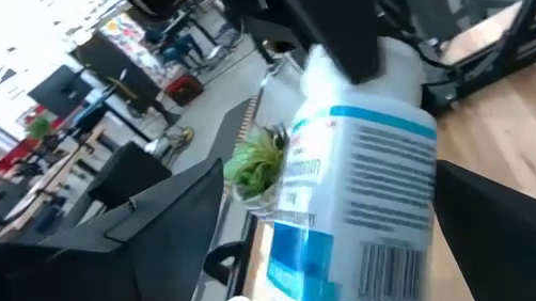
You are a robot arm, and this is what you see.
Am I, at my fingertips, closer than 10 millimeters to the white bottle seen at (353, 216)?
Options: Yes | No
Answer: No
